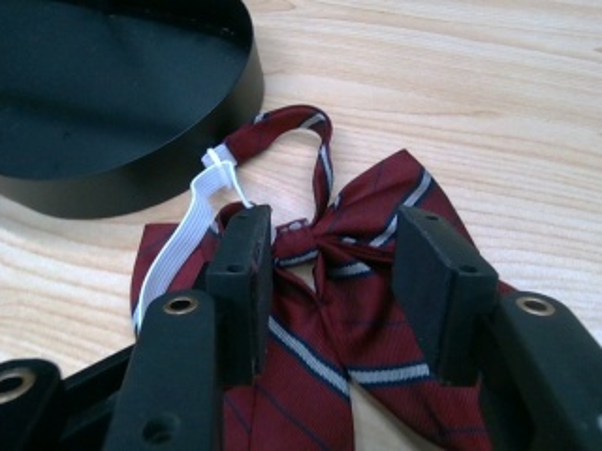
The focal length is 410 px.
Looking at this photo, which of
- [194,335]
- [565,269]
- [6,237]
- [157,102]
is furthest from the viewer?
[157,102]

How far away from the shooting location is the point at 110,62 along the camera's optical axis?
9.68 inches

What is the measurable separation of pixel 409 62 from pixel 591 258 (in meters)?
0.132

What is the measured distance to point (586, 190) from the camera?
169 millimetres

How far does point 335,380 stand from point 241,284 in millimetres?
78

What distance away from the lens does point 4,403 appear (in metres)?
0.053

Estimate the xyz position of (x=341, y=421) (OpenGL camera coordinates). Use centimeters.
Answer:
(1.3, -6.2, -12.9)

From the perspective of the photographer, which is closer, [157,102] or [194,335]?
[194,335]

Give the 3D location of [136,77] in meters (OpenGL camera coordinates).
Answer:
(-0.095, 0.085, -0.235)

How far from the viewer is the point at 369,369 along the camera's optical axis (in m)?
0.134

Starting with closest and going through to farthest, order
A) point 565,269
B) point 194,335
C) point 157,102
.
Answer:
point 194,335 < point 565,269 < point 157,102

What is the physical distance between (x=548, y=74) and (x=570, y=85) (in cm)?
1.2

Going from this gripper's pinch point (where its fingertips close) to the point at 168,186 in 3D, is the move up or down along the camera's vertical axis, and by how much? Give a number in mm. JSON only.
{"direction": "up", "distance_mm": 23}

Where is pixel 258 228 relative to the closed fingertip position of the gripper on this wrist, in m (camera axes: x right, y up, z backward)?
(-0.018, 0.006, 0.020)

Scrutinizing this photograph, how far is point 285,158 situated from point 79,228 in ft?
0.323

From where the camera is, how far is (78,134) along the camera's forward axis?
215 mm

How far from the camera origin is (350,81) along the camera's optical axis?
218 mm

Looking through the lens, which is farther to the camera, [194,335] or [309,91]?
[309,91]

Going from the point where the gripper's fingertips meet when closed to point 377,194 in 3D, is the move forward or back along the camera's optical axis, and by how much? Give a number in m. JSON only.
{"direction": "forward", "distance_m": 0.051}

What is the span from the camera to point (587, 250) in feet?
0.509

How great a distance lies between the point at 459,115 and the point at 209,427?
19.1 cm

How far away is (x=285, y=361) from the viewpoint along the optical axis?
0.458ft

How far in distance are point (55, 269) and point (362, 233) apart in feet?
0.427

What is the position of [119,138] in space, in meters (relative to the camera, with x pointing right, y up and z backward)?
(-0.094, 0.045, -0.211)

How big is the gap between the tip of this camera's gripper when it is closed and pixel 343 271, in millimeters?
38

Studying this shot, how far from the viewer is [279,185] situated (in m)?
0.186

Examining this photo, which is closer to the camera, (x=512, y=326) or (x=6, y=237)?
(x=512, y=326)
